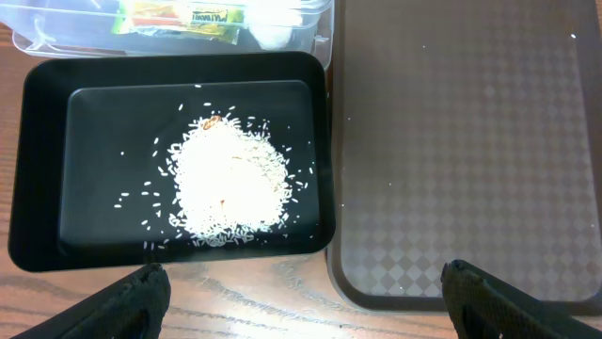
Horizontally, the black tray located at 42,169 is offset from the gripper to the left.
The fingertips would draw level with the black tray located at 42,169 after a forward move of 177 mm.
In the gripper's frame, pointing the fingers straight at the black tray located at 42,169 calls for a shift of 238 mm left and 49 mm down.
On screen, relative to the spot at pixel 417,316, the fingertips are higher.
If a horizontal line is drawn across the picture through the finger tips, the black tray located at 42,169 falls above it.
